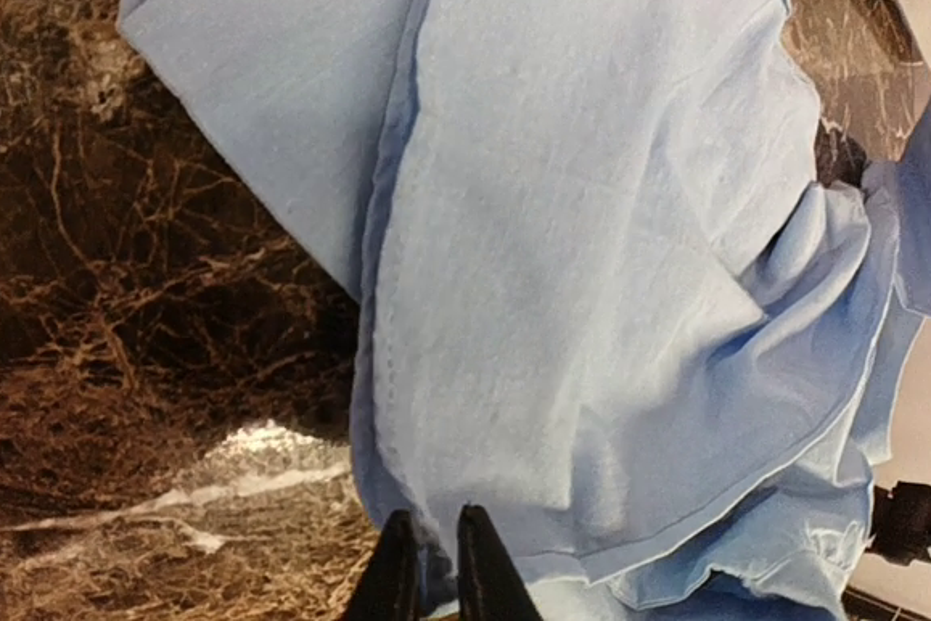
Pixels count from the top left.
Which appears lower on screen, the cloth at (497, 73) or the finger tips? the finger tips
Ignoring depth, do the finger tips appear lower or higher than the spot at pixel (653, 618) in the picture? higher
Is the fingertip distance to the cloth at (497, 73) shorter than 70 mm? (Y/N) N
